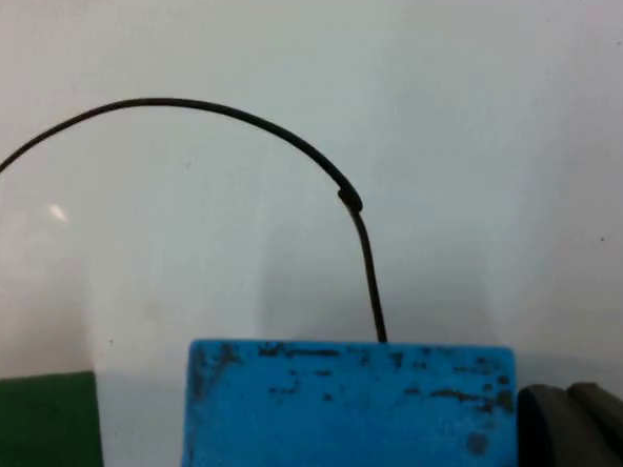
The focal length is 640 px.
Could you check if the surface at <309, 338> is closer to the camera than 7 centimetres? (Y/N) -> N
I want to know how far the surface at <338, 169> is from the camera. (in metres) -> It's 0.165 metres away.
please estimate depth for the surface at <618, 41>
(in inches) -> It's roughly 6.1 inches from the lens.
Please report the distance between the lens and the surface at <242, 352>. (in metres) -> It's roughly 0.107 metres from the lens.
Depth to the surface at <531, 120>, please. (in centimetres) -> 15.5 centimetres, roughly.
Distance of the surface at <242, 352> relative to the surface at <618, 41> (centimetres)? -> 11.6 centimetres
